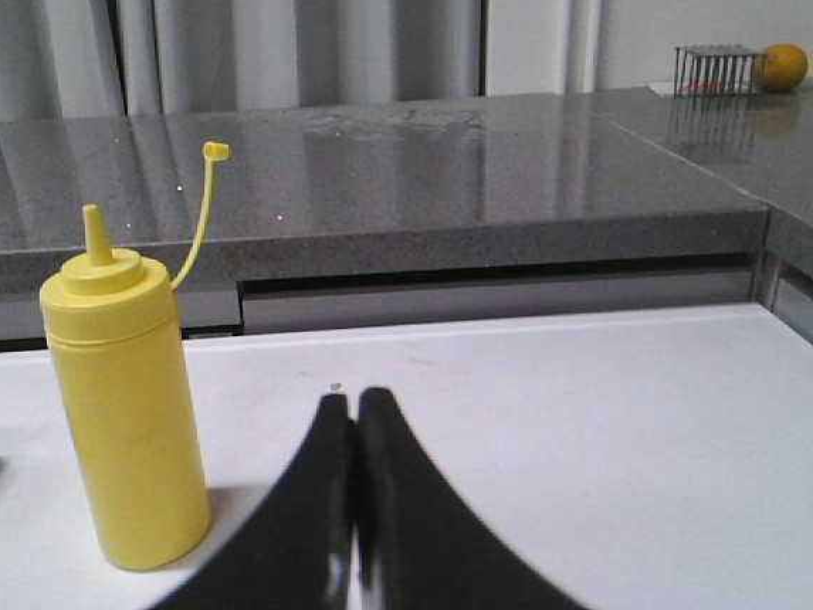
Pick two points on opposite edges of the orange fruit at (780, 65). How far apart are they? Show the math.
True size ~ 6.7 cm
Edge pixels: (780, 44), (780, 91)
Size in pixels = 91 - 44 = 47 px
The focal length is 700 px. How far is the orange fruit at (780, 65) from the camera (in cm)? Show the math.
Distance from the camera = focal length * true size / size in pixels = 700 * 6.7 / 47 = 99.8 cm
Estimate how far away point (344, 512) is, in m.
0.079
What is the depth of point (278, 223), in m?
0.618
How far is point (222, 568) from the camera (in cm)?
6.8
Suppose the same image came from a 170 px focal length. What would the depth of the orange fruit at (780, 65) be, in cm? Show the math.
Distance from the camera = focal length * true size / size in pixels = 170 * 6.7 / 47 = 24.2 cm
